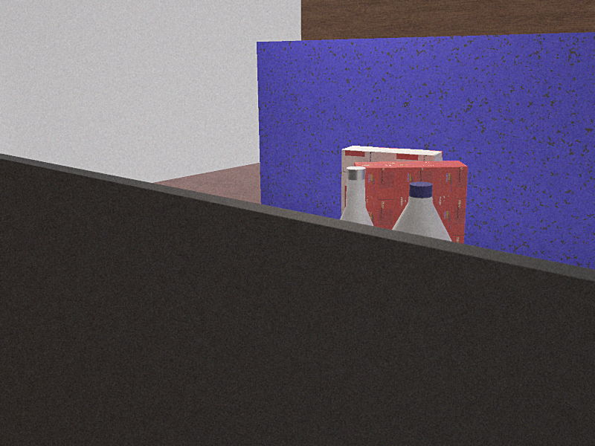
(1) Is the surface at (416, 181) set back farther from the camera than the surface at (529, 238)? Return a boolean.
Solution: false
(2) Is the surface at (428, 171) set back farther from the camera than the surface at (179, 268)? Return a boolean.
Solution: true
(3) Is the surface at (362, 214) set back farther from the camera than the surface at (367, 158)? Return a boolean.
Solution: false
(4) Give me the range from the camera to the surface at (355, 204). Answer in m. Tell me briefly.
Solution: The distance between the lens and the surface at (355, 204) is 1.032m.
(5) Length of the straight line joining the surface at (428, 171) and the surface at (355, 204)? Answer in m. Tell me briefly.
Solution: Straight-line distance, the surface at (428, 171) to the surface at (355, 204): 0.154m.
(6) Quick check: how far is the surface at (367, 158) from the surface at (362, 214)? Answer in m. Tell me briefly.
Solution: The distance from the surface at (367, 158) to the surface at (362, 214) is 0.250m.
